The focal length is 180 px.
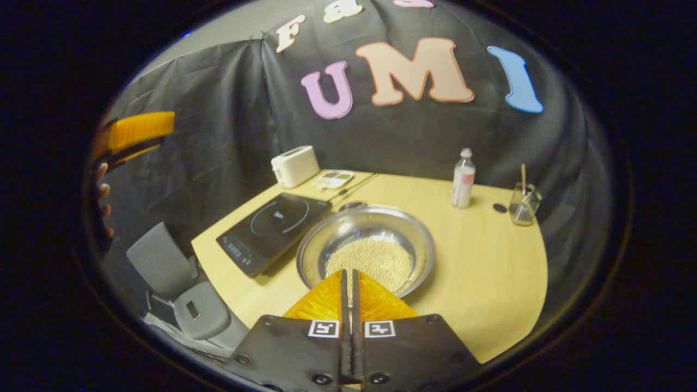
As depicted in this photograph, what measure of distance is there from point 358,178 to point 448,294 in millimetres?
618

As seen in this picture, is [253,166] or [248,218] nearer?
[248,218]

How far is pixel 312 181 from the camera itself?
31.25 inches

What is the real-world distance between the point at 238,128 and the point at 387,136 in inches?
30.92

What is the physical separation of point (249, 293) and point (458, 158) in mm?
783

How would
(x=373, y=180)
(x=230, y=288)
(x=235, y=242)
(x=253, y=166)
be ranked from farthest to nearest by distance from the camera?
1. (x=253, y=166)
2. (x=373, y=180)
3. (x=235, y=242)
4. (x=230, y=288)

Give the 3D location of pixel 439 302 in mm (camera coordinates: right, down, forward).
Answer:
(161, 208, 233)

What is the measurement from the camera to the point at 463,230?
15.03 inches

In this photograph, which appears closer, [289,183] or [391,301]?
[391,301]

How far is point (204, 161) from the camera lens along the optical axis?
64.7cm

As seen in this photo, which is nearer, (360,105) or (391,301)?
(391,301)

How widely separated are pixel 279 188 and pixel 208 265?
20.39 inches

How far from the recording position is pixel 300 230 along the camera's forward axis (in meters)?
0.40

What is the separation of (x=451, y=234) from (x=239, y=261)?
51.5 cm

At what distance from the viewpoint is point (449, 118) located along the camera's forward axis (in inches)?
18.08

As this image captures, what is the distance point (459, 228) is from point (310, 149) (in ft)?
2.41

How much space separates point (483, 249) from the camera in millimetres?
306

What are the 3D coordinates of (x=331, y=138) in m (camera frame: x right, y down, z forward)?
(-0.085, -0.324, 0.749)

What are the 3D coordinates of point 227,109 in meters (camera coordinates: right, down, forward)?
(-0.668, -0.564, 0.649)

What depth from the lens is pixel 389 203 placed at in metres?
0.56

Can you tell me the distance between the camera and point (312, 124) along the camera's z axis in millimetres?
746

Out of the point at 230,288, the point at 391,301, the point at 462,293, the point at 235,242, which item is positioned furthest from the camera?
the point at 235,242

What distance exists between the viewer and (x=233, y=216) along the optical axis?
0.60 meters
